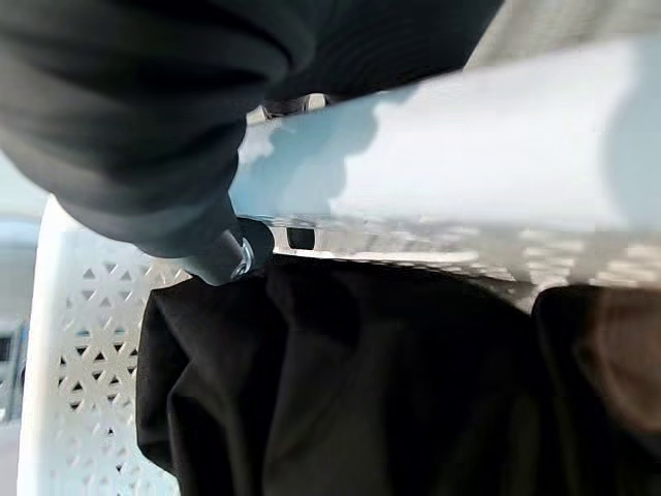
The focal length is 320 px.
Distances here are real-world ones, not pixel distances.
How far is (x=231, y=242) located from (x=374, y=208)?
0.05 m

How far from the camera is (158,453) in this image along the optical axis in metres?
0.17

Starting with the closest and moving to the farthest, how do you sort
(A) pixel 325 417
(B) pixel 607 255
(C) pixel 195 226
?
(B) pixel 607 255
(C) pixel 195 226
(A) pixel 325 417

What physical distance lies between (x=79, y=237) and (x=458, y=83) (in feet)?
0.54

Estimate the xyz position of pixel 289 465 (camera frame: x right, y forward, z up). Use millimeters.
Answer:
(-8, 109, -67)

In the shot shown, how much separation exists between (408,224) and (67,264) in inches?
6.16

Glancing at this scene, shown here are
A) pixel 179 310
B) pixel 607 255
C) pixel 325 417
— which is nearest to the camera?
pixel 607 255

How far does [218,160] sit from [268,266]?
2.45 inches

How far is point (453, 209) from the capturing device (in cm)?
6.7

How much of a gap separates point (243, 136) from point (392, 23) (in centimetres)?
3.8

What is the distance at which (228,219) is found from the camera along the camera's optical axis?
0.321ft

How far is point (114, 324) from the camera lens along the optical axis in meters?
0.18

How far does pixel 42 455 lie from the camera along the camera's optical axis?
0.15m

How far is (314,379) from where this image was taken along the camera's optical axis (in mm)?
114

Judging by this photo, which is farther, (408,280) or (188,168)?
(408,280)

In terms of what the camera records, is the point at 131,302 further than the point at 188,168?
Yes

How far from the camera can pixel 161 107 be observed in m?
0.06

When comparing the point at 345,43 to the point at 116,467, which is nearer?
the point at 345,43

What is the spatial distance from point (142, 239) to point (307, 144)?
50 mm

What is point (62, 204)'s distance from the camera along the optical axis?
0.243 ft

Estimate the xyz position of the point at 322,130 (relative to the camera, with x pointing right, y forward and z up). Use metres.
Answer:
(0.002, 0.082, 0.033)

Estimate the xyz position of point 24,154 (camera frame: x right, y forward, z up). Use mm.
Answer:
(-56, 62, 21)

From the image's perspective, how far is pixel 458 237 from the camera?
0.08 metres
